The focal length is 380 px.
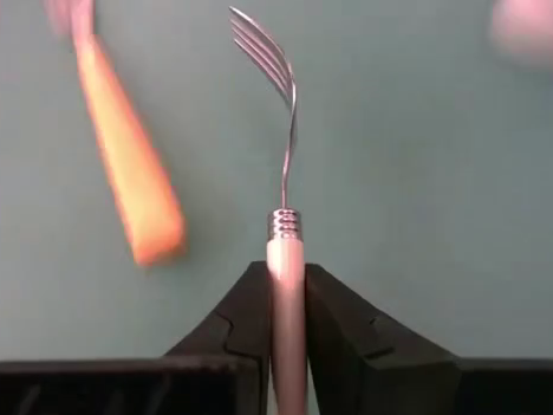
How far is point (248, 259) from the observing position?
0.132 m

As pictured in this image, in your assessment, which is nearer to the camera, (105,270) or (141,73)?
(105,270)

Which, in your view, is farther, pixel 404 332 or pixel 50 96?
pixel 50 96

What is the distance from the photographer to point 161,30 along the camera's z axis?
17.9 centimetres

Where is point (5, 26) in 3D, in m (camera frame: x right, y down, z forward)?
(-0.141, -0.094, 0.189)

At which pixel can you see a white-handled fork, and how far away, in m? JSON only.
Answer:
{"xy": [284, 252], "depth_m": 0.099}

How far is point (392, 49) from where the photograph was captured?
0.538ft

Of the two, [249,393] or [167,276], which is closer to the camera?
[249,393]

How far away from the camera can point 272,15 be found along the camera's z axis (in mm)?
177

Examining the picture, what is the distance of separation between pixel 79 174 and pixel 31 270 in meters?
0.041

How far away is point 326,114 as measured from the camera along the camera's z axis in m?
0.153

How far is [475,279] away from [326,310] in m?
0.070

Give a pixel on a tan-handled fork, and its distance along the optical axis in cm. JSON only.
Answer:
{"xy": [124, 162], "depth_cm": 13.7}

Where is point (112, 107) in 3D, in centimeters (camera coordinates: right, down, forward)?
(-6.6, -4.0, 15.0)

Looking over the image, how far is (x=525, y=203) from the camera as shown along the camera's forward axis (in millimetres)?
134

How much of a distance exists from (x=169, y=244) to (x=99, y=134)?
5.8cm

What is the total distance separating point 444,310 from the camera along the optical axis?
0.122 m

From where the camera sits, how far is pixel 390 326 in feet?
0.228

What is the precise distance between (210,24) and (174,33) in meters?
0.018
